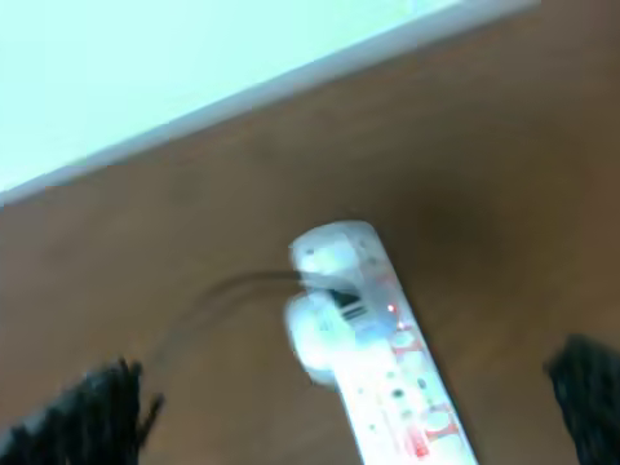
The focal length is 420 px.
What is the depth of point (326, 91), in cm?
43.7
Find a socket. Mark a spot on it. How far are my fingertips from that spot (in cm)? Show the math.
Where the fingertips would meet: pixel (329, 384), depth ~ 9.5 cm
Socket: pixel (393, 376), depth ~ 27.8 cm
Forward = object depth - fingertip depth = 27.8 - 9.5 = 18.3 cm
Right of the fingertips ~ 4.2 cm
Down from the fingertips ~ 6.2 cm
Total distance = sqrt(forward**2 + right**2 + down**2) = sqrt(18.3**2 + 4.2**2 + 6.2**2) = 19.8 cm
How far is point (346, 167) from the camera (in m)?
0.390
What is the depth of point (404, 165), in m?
0.377
